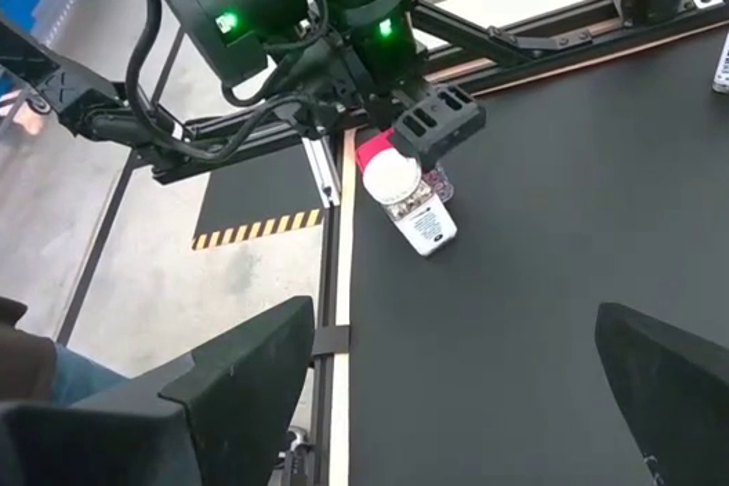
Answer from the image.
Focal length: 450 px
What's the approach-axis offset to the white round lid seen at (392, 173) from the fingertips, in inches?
9.9 in

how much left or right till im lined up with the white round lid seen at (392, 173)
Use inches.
1.2 in left

